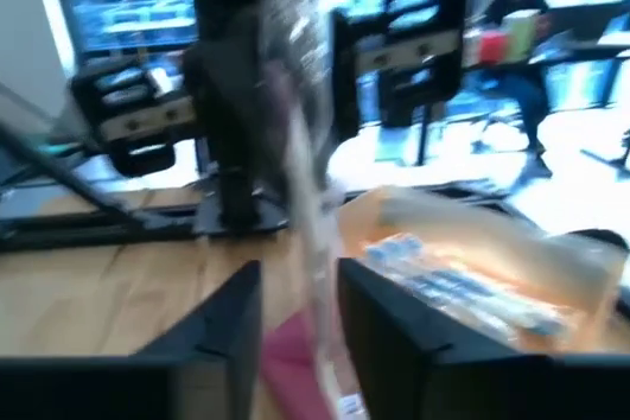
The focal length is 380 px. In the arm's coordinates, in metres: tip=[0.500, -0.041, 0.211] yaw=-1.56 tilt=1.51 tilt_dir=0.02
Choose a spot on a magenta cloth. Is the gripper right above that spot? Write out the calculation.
Magenta cloth: pixel (288, 374)
Spot straight below the gripper: below the image
Gap right in the image: about -0.011 m
Gap up in the image: about 0.140 m
Image right, in the arm's axes = (cos(yaw), sin(yaw)) = (cos(-1.56), sin(-1.56)) = (0.011, -1.000)
Image up, in the arm's axes = (-sin(yaw), cos(yaw)) = (1.000, 0.011)
Move = gap right * image right + gap up * image up = -0.011 * (0.011, -1.000) + 0.140 * (1.000, 0.011) = (0.140, 0.013) m
New position = tip + move = (0.500, -0.041) + (0.140, 0.013) = (0.640, -0.028) m
Distance to move = sqrt(0.140^2 + 0.013^2) = 0.141 m
Lined up (within 0.02 m)? 0.141 >= 0.02, so no
